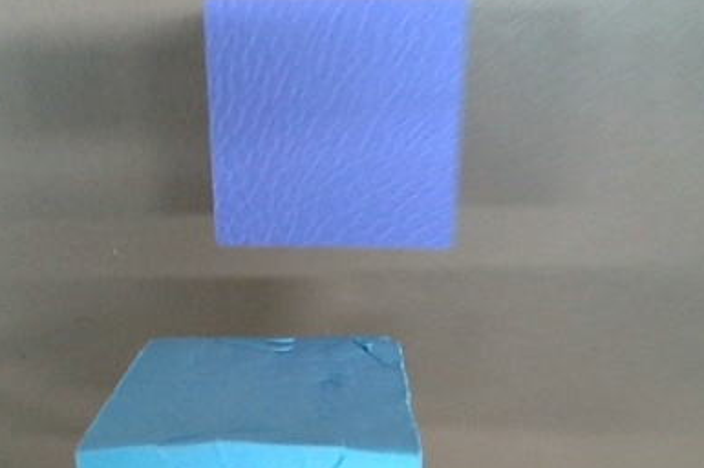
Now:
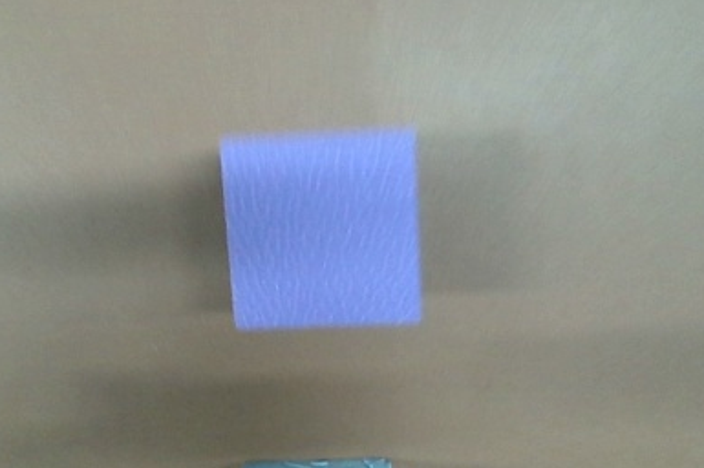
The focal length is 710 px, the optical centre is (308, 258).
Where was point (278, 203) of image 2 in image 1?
[279, 84]
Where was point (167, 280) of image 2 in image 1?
[129, 171]
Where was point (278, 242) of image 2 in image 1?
[277, 135]
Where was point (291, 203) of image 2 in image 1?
[296, 85]
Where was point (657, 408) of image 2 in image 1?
[695, 349]
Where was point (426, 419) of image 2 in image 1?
[431, 349]
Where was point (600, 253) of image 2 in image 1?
[658, 167]
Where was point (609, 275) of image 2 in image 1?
[665, 194]
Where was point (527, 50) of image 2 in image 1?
out of view
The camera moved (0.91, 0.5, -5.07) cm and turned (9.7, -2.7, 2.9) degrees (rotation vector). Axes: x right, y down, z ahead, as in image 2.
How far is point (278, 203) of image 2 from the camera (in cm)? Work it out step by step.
Match in image 1: (279, 84)
Lens distortion: small
Without the rotation = (279, 84) rotated by (-9.7, 2.7, -2.9) degrees = (307, 208)
Shift in x = 307 - 278 = 29 px
Pixels from centre = 307 - 308 = -1 px
Depth = (focal length × move right - pixels from centre × move ahead) / shift = (710 × 0.91 - (-1) × (-5.07)) / 29 = (646.1 - 5.07) / 29 = 641.03 / 29 = 22.1 cm
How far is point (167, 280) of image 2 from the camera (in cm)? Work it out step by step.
Match in image 1: (129, 171)
Lens distortion: small
Without the rotation = (129, 171) rotated by (-9.7, 2.7, -2.9) degrees = (164, 300)
Shift in y = 300 - 280 = 20 px
Pixels from centre = 300 - 258 = 42 px
Depth = (focal length × move down - pixels from centre × move ahead) / shift = (710 × 0.5 - 42 × (-5.07)) / 20 = (355 - (-212.94)) / 20 = 567.94 / 20 = 28.4 cm
